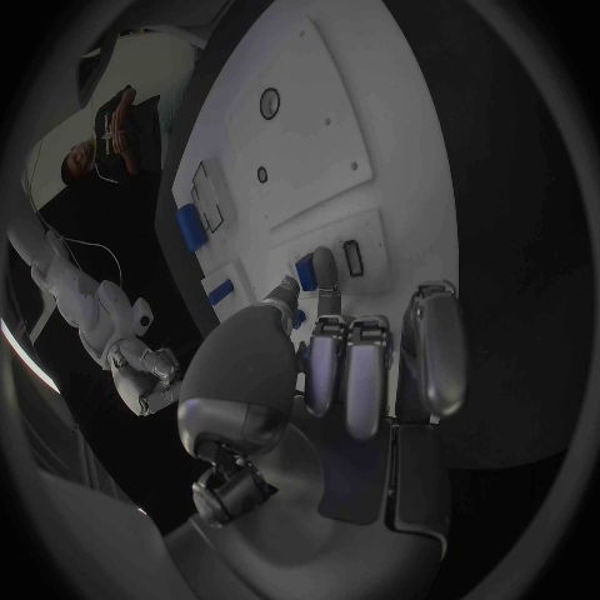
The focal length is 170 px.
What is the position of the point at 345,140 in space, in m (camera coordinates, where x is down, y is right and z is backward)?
(-0.084, 0.028, -0.091)

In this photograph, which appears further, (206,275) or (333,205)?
(206,275)

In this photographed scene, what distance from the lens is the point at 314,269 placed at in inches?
5.09

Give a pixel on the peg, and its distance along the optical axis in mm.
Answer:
(304,270), 139 mm

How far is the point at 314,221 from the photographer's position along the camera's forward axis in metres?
0.141

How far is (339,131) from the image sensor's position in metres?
0.090

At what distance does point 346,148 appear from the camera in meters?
0.093

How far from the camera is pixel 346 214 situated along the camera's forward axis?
12.3 centimetres

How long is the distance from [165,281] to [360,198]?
4.218ft

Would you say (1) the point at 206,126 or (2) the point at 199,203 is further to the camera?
(2) the point at 199,203

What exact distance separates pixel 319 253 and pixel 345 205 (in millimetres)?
36

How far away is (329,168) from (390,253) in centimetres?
6.6

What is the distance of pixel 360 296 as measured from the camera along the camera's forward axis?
14.9cm

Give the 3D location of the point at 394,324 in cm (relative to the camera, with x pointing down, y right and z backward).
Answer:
(1.6, 8.1, -13.9)

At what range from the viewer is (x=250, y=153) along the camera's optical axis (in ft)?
0.434

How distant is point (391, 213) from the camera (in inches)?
4.08

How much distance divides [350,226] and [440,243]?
6.5cm

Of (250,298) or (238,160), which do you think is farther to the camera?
(250,298)
